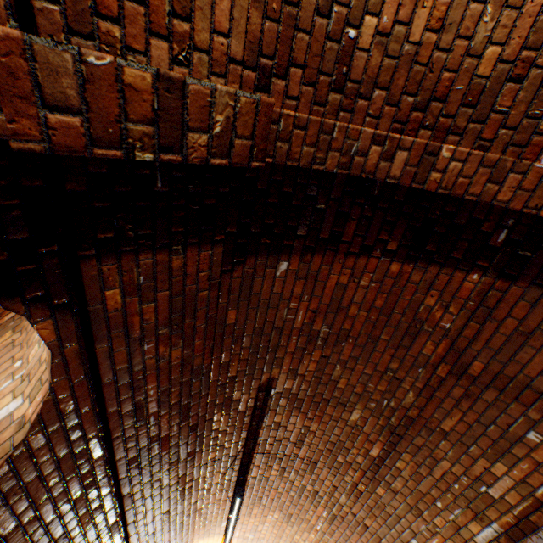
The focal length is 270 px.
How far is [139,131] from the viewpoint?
111 cm

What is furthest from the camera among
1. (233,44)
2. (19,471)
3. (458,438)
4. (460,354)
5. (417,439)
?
(417,439)

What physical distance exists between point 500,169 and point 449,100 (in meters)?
0.53

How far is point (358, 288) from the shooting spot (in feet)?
7.84

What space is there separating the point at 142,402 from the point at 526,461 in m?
3.15

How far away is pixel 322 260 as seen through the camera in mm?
2258

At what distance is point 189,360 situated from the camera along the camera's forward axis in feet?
7.13

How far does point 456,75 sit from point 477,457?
313cm

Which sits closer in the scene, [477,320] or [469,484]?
[477,320]

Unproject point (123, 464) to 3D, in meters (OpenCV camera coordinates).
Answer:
(-1.26, 1.64, 2.30)

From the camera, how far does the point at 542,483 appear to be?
2.20 metres

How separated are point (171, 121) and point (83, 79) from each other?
1.04 feet

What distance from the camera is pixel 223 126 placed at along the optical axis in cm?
131

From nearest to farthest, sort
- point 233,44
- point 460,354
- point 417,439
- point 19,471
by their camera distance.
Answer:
point 233,44 → point 19,471 → point 460,354 → point 417,439

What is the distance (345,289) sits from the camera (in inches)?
94.7

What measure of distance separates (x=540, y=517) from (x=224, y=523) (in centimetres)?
447

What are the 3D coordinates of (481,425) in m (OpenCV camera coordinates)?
(1.87, 1.37, 2.42)

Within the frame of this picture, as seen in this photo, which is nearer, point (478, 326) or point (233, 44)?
point (233, 44)

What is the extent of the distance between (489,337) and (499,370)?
0.98ft

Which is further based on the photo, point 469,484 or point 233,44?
point 469,484

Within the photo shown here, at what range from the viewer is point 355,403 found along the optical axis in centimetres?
303

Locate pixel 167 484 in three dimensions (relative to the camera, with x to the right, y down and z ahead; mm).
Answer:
(-1119, 2296, 2922)

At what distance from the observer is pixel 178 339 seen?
1993 millimetres
